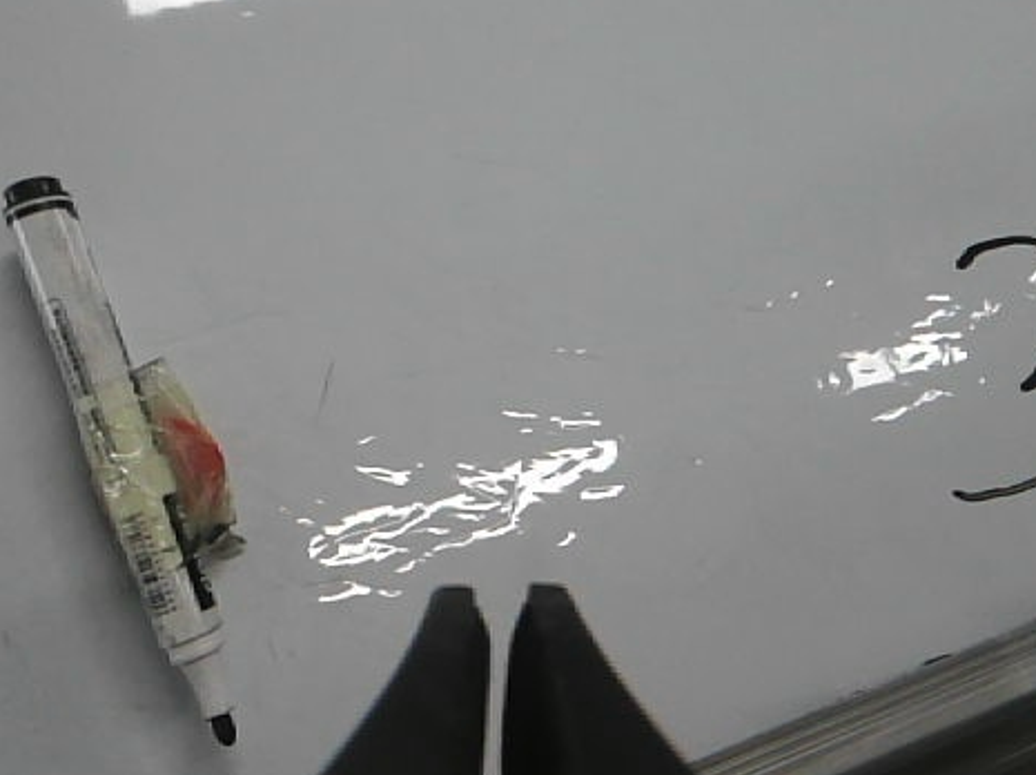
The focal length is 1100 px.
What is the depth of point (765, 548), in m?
0.313
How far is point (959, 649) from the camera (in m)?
0.325
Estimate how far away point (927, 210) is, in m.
0.338
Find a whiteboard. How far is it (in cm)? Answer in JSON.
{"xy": [538, 237], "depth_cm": 30.8}
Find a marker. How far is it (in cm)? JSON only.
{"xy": [132, 477], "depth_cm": 25.2}
